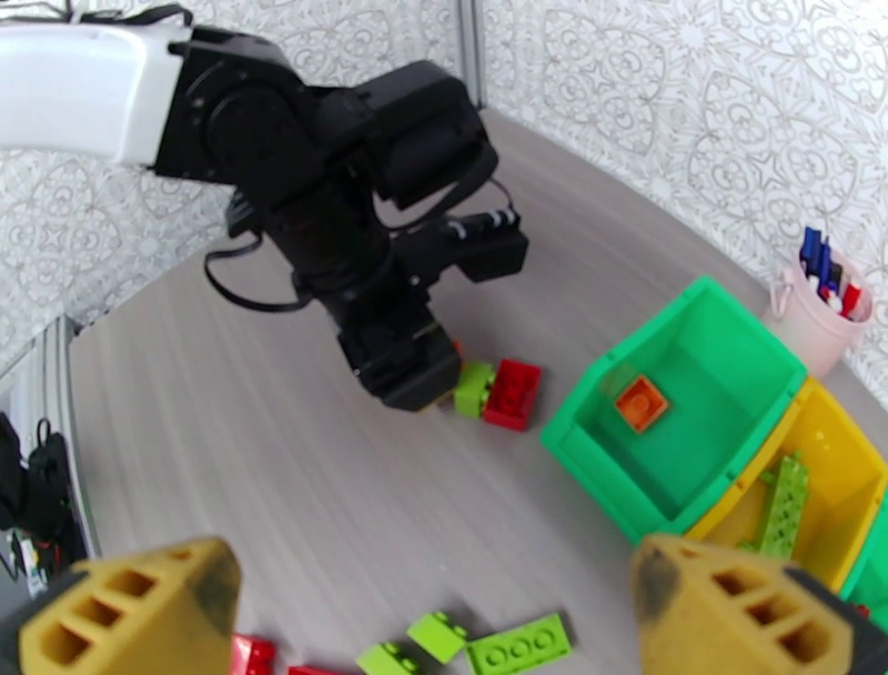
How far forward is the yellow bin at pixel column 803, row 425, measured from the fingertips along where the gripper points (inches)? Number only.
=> 6.0
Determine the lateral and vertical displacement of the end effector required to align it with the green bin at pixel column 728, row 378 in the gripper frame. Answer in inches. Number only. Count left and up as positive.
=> [-9.5, -3.8]
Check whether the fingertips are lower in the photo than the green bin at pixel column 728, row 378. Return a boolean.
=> True
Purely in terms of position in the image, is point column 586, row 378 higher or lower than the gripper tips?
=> Higher
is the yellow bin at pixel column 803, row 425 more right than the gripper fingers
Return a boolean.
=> True
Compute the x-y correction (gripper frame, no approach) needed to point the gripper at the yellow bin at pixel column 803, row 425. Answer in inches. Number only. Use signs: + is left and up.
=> [-11.2, -3.9]
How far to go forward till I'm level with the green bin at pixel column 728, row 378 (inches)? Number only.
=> 8.8
